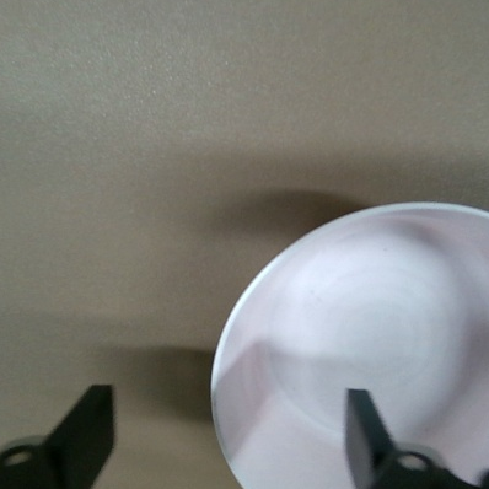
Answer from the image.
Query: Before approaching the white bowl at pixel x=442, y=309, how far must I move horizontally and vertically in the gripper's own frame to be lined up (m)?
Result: It's 0.080 m to the right and 0.036 m up.
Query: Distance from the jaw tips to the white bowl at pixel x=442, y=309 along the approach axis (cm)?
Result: Roughly 1.9 cm.
